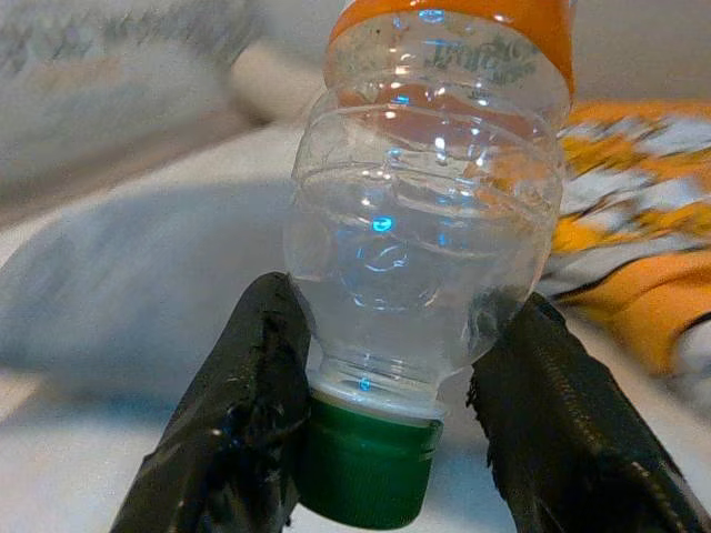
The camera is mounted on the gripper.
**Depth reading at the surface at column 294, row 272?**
0.083 meters

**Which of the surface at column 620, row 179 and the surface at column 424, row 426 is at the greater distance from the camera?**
the surface at column 620, row 179

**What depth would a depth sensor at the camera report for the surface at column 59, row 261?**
0.310 meters

